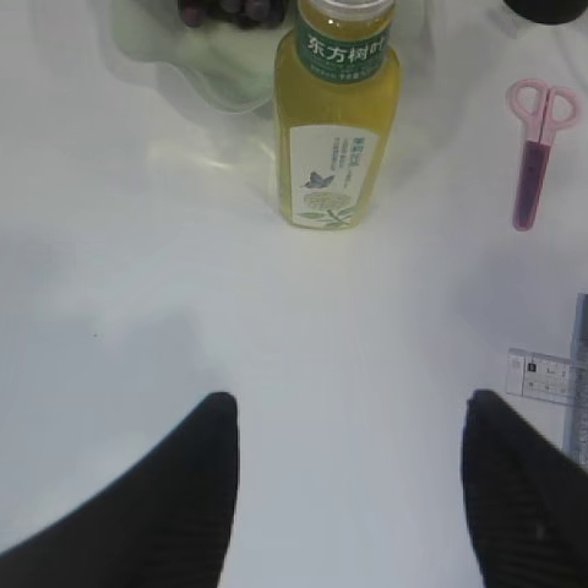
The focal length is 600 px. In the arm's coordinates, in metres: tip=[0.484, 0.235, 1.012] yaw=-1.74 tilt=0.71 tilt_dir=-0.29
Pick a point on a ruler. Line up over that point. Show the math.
Ruler: pixel (538, 376)
Spot straight below the gripper: (301, 466)
Offset right in the picture ≈ 0.148 m
Offset up in the picture ≈ 0.057 m
Picture right, in the arm's axes = (cos(yaw), sin(yaw)) = (cos(-1.74), sin(-1.74)) = (-0.168, -0.986)
Picture up, in the arm's axes = (-sin(yaw), cos(yaw)) = (0.986, -0.168)
Move = offset right × picture right + offset up × picture up = 0.148 × (-0.168, -0.986) + 0.057 × (0.986, -0.168) = (0.031, -0.156) m
Goal = tip + move = (0.484, 0.235) + (0.031, -0.156) = (0.515, 0.079) m
Length of the move = √(0.031² + (-0.156)²) = 0.159 m
Lined up already (within 0.02 m)? 0.159 ≥ 0.02, so no
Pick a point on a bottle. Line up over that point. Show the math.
Bottle: pixel (336, 64)
Spot straight below the gripper: (301, 466)
Offset right in the picture ≈ 0.003 m
Offset up in the picture ≈ 0.162 m
Picture right, in the arm's axes = (cos(yaw), sin(yaw)) = (cos(-1.74), sin(-1.74)) = (-0.168, -0.986)
Picture up, in the arm's axes = (-sin(yaw), cos(yaw)) = (0.986, -0.168)
Move = offset right × picture right + offset up × picture up = 0.003 × (-0.168, -0.986) + 0.162 × (0.986, -0.168) = (0.159, -0.030) m
Goal = tip + move = (0.484, 0.235) + (0.159, -0.030) = (0.643, 0.205) m
Length of the move = √(0.159² + (-0.030)²) = 0.162 m
Lined up already (within 0.02 m)? 0.162 ≥ 0.02, so no
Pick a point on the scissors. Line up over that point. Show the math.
Scissors: pixel (543, 125)
Spot straight below the gripper: (301, 466)
Offset right in the picture ≈ 0.171 m
Offset up in the picture ≈ 0.242 m
Picture right, in the arm's axes = (cos(yaw), sin(yaw)) = (cos(-1.74), sin(-1.74)) = (-0.168, -0.986)
Picture up, in the arm's axes = (-sin(yaw), cos(yaw)) = (0.986, -0.168)
Move = offset right × picture right + offset up × picture up = 0.171 × (-0.168, -0.986) + 0.242 × (0.986, -0.168) = (0.210, -0.209) m
Goal = tip + move = (0.484, 0.235) + (0.210, -0.209) = (0.694, 0.026) m
Length of the move = √(0.210² + (-0.209)²) = 0.296 m
Lined up already (within 0.02 m)? 0.296 ≥ 0.02, so no
